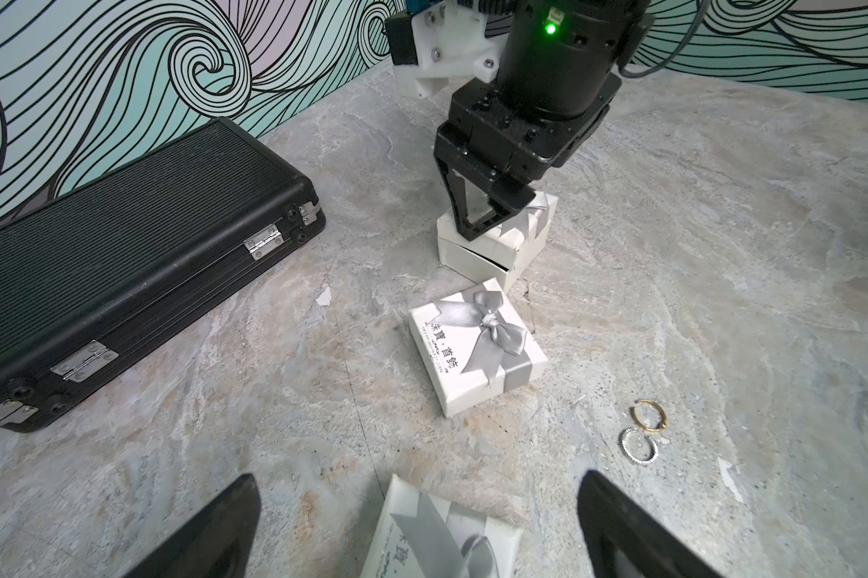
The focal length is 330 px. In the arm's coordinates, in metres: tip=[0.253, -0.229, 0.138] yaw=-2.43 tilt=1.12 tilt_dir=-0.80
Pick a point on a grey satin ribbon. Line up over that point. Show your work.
Grey satin ribbon: at (443, 539)
Spot straight below the gripper: (443, 515)
Gap right in the image: about -0.001 m
Gap up in the image: about -0.010 m
Image right, in the arm's axes = (cos(yaw), sin(yaw)) = (cos(-2.43), sin(-2.43)) = (-0.757, -0.653)
Image up, in the arm's axes = (-sin(yaw), cos(yaw)) = (0.653, -0.757)
Move = gap right * image right + gap up * image up = -0.001 * (-0.757, -0.653) + (-0.010) * (0.653, -0.757) = (-0.006, 0.008) m
Goal = tip + move = (0.253, -0.229) + (-0.006, 0.008) = (0.247, -0.221) m
Distance to move = sqrt((-0.006)^2 + 0.008^2) = 0.010 m
Lined up to begin with (within 0.02 m)? 0.010 < 0.02, so yes
